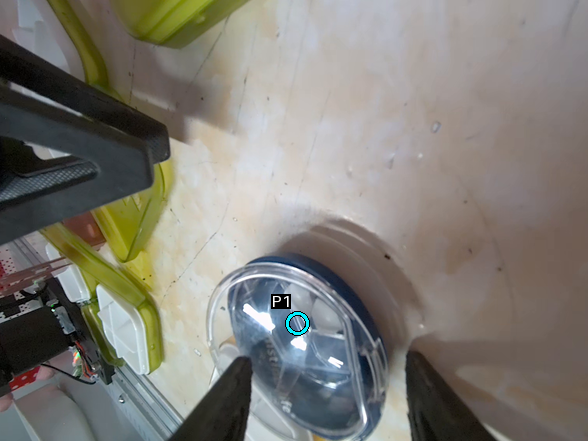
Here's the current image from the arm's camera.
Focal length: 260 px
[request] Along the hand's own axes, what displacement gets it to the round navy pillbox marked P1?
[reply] 0.5 inches to the left / 0.3 inches up / 0.7 inches forward
